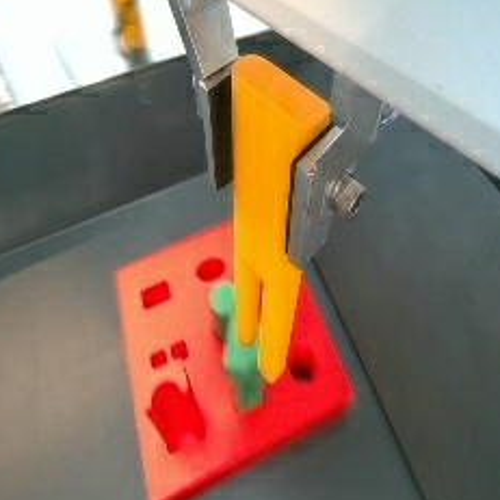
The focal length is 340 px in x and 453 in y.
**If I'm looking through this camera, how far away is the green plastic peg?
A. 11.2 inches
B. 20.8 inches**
A

